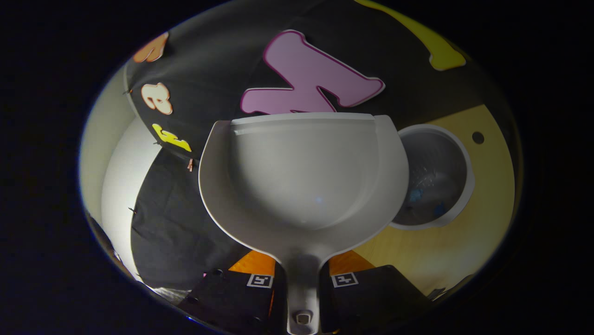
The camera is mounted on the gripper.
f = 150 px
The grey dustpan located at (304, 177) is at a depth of 146 millimeters.
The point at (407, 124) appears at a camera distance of 402 millimeters.
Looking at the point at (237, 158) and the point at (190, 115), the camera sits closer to the point at (237, 158).
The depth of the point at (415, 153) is 312 millimeters.
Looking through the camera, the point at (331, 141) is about 144 millimeters away.
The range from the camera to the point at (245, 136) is 152 millimeters.
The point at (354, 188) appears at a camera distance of 140 millimeters.
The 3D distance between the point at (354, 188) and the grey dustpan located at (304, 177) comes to 52 millimeters.
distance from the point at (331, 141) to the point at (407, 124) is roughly 471 millimeters
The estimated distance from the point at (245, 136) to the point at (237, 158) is 30 millimeters.
